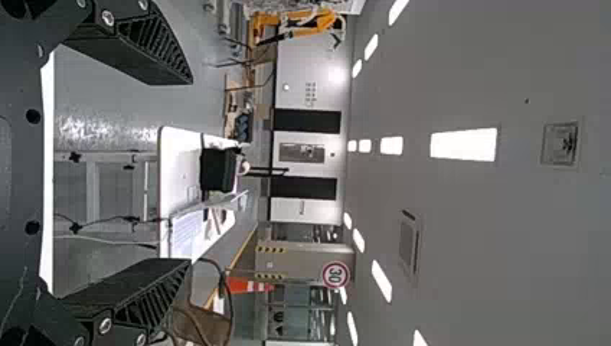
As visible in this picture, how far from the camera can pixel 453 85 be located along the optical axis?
3145mm

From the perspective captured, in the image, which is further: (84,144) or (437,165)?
(437,165)

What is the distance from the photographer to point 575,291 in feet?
5.525

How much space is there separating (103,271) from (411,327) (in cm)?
355.2

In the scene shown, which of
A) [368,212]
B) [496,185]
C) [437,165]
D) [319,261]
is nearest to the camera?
[496,185]

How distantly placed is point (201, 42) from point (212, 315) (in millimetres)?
2881

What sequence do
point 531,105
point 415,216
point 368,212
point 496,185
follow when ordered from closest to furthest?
1. point 531,105
2. point 496,185
3. point 415,216
4. point 368,212

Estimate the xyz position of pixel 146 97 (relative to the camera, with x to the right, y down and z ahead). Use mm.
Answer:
(-1238, -575, 2404)

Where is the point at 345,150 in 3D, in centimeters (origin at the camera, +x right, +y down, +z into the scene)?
(112.0, -59.7, 899.9)

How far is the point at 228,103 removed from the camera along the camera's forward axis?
181.36 inches

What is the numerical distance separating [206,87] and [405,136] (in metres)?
2.757

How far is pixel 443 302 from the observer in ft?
10.344

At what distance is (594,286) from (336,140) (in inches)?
297.89

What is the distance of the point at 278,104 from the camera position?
882.5 cm

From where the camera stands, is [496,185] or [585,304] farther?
[496,185]

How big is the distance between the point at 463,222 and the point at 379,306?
3.070 m

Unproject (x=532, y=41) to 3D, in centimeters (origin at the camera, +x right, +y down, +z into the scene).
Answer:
(153.1, -88.3, 209.1)

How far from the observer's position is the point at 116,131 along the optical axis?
79.91 inches

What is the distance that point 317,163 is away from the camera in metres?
9.002

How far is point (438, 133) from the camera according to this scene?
342.9 centimetres

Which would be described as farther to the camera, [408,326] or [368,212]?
[368,212]

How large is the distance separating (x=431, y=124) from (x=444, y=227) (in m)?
1.190

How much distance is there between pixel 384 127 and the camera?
18.298 feet
